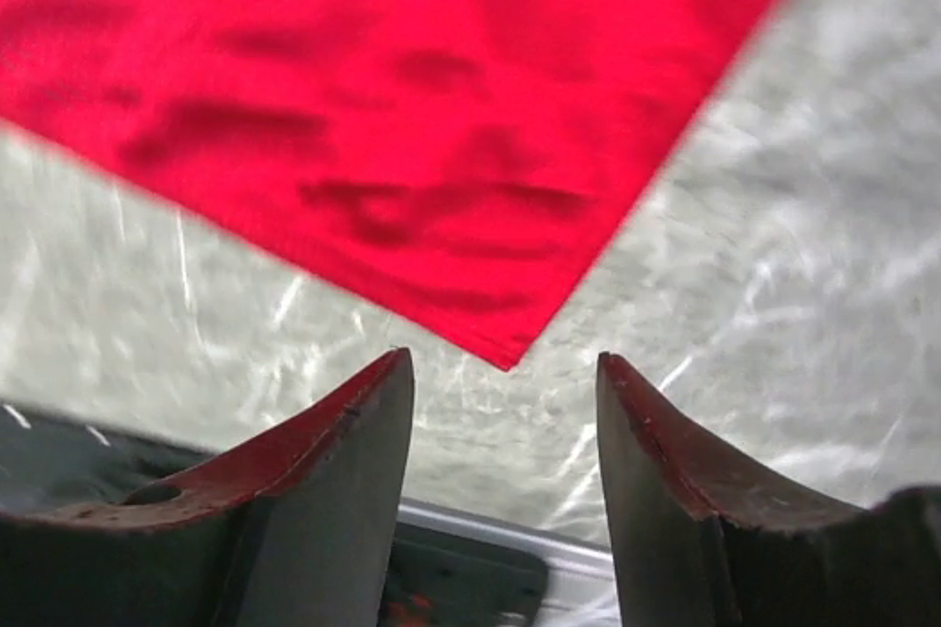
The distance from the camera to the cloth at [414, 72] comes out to 22 centimetres.
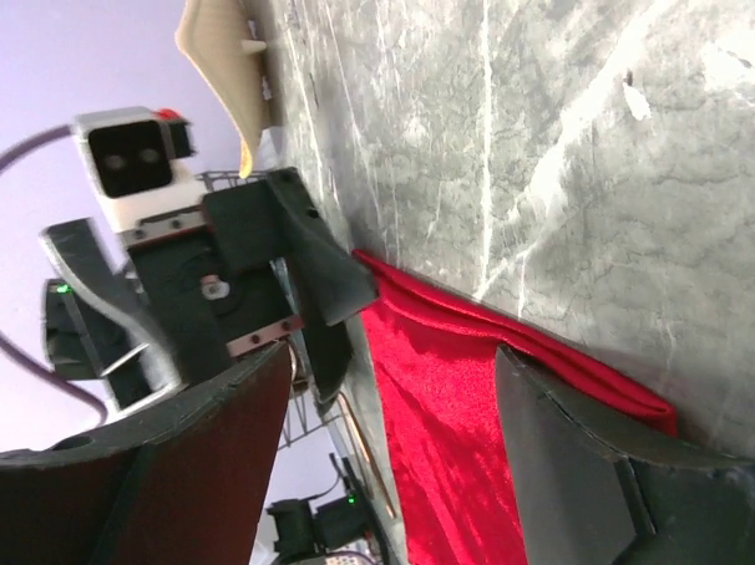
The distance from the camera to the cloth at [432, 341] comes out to 21 centimetres.
